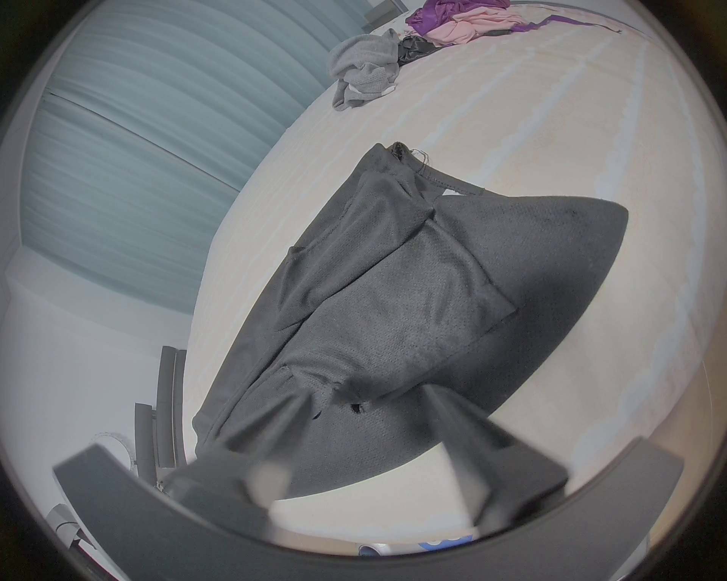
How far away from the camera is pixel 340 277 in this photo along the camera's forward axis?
5.70 inches

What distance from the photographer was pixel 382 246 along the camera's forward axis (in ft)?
0.42

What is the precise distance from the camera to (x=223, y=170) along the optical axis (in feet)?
3.60

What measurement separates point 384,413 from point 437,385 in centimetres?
3.5

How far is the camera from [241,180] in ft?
3.97

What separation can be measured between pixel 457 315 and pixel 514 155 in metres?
0.13

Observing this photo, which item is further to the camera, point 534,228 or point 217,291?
point 217,291

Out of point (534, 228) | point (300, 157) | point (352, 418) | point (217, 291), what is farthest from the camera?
point (217, 291)

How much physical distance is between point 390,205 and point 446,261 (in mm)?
59

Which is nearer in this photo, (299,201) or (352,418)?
(352,418)

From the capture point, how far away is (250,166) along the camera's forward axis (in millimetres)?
1172

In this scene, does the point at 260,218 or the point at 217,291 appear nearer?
the point at 260,218

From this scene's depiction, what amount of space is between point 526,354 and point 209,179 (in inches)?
70.94

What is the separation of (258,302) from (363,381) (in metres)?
0.19

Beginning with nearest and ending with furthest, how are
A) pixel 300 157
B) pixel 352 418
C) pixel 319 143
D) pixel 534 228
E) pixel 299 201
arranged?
pixel 534 228 → pixel 352 418 → pixel 299 201 → pixel 319 143 → pixel 300 157

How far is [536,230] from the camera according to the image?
76mm

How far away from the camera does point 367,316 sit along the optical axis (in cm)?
12.3

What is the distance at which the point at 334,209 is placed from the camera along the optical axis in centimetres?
19.2

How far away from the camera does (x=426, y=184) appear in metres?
0.14

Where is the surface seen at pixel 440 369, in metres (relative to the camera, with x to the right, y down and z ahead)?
(0.038, 0.038, 0.087)

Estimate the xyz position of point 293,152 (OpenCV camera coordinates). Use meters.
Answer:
(-0.197, -0.392, 0.467)

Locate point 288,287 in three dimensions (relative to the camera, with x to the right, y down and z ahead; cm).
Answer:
(-7.3, -0.4, 18.5)

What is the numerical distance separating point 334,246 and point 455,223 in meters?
0.09
